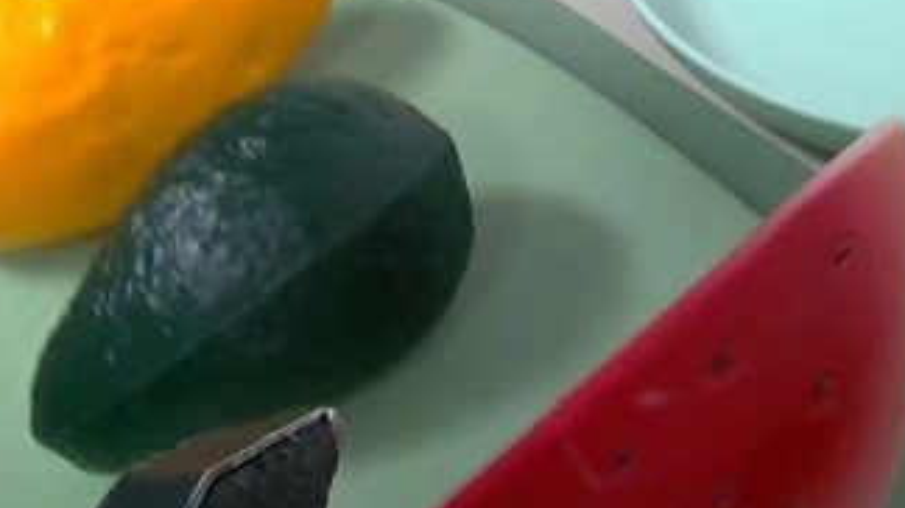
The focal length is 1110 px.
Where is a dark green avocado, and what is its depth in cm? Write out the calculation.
Pixel: (291, 255)
Edge pixels: (79, 465), (427, 118)
Size in pixels = √((427 - 79)² + (465 - 118)²) = 491 px
True size ≈ 8.4 cm
Distance from the camera = focal length · true size / size in pixels = 1110 · 8.4 / 491 = 19.0 cm
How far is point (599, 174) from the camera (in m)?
0.230
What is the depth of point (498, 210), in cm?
22.9
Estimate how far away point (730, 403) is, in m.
0.141
